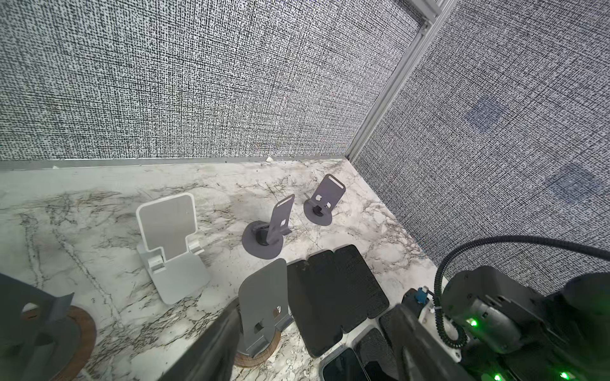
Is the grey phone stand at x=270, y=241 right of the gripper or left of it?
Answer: Left, that's it.
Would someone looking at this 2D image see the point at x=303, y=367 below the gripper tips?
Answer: Yes.
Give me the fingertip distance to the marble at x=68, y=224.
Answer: Close to 41.9 cm.
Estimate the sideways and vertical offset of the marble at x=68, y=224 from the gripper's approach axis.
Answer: Move 35.5 cm left and 8.6 cm down.
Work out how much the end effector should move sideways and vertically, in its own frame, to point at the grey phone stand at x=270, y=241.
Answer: It's 7.6 cm left and 15.8 cm down.
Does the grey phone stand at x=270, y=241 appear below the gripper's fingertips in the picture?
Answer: No.
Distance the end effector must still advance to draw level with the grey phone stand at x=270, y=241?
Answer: Something like 25.4 cm.
